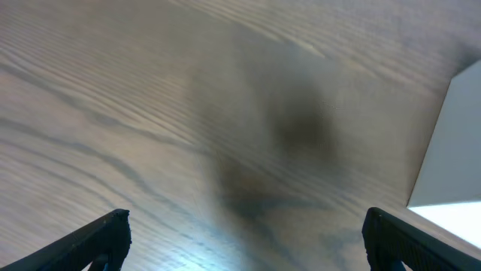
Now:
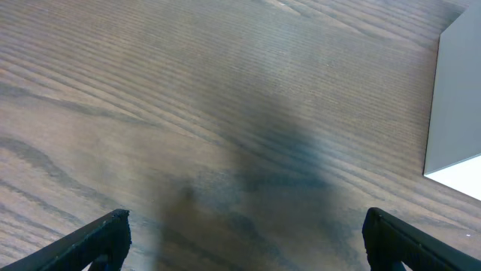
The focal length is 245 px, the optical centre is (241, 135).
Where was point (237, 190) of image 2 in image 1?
[261, 206]
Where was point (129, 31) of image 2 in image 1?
[186, 70]
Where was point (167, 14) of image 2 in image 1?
[215, 55]
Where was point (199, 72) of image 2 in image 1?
[238, 110]
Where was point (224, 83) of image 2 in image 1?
[257, 120]
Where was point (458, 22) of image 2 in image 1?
[466, 74]
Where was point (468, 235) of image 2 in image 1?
hidden
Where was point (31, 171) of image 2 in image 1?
[123, 181]
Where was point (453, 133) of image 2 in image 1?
[434, 180]
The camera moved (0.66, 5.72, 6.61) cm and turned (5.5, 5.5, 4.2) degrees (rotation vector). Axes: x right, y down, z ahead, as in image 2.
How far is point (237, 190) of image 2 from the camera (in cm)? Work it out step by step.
Match in image 1: (261, 206)
Lens distortion: small
Corrected for the turn = (261, 206) rotated by (-5.5, -5.5, -4.2) degrees = (244, 231)
Disparity in y = 231 - 190 = 41 px
Pixels from centre = 231 - 135 = 96 px
Depth = (focal length · move down - pixels from centre · move ahead) / disparity = (245 · 5.72 - 96 · 6.61) / 41 = (1401.4 - 634.56) / 41 = 766.84 / 41 = 18.7 cm
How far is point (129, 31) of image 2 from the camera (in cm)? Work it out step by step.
Match in image 1: (186, 70)
Lens distortion: small
Corrected for the turn = (186, 70) rotated by (-5.5, -5.5, -4.2) degrees = (158, 98)
Disparity in y = 98 - 31 = 67 px
Pixels from centre = 98 - 135 = -37 px
Depth = (focal length · move down - pixels from centre · move ahead) / disparity = (245 · 5.72 - (-37) · 6.61) / 67 = (1401.4 - (-244.57)) / 67 = 1645.97 / 67 = 24.6 cm
